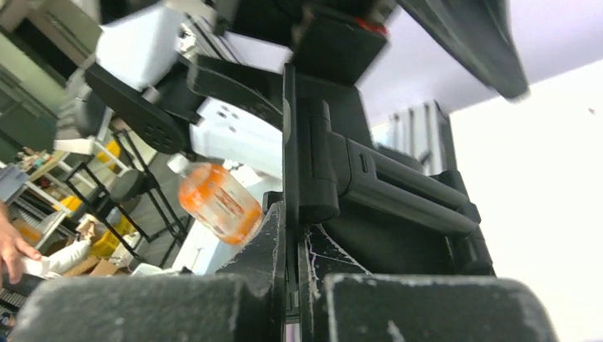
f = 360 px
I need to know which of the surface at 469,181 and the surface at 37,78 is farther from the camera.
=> The surface at 37,78.
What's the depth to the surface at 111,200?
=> Roughly 7.5 ft.
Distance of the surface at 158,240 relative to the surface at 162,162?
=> Roughly 4.4 ft.
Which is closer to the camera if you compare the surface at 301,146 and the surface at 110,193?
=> The surface at 301,146.
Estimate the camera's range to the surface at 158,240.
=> Roughly 8.7 ft.
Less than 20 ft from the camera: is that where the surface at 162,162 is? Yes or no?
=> Yes.
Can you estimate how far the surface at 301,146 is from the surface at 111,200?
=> Roughly 8.2 ft.
